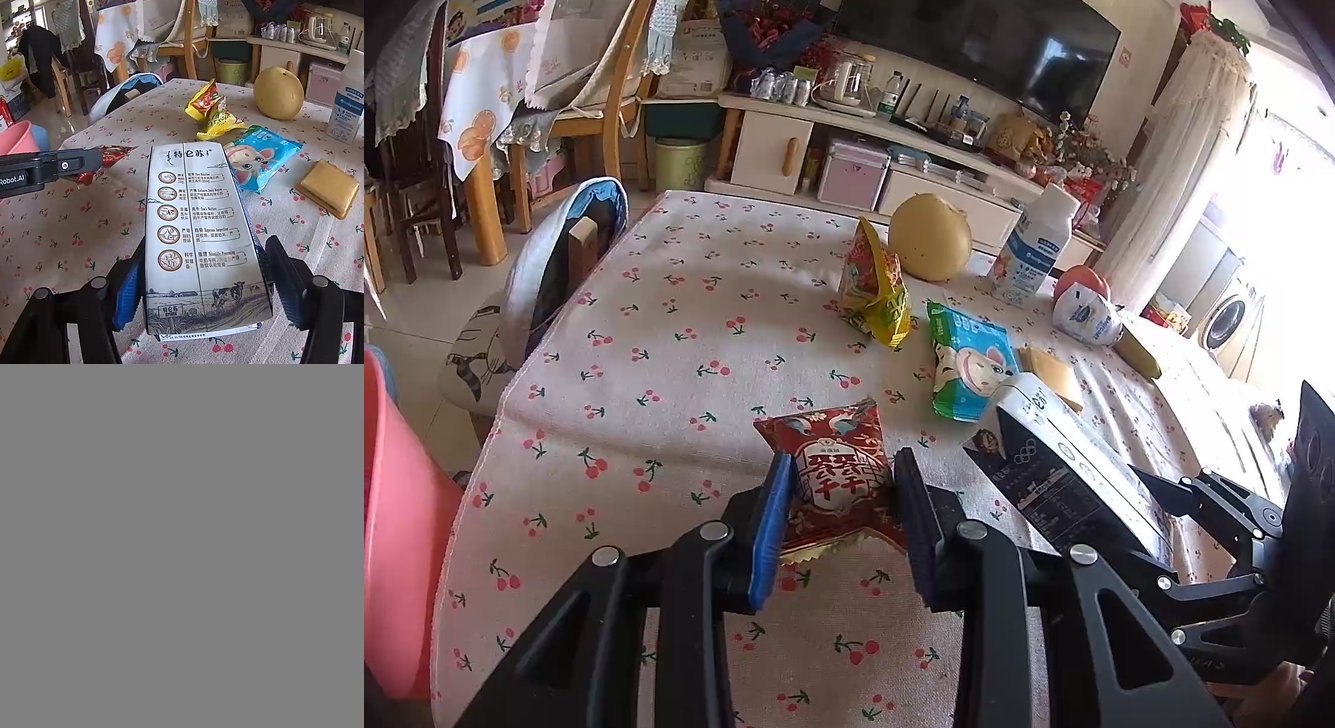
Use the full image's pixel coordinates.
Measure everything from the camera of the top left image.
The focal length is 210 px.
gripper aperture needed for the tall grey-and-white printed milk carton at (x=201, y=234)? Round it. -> 5 centimeters.
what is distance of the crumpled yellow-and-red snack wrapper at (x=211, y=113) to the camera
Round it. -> 26 centimeters.
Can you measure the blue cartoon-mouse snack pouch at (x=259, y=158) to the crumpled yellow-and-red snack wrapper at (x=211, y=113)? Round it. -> 9 centimeters.
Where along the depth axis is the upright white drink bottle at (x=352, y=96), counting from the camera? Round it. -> 22 centimeters.
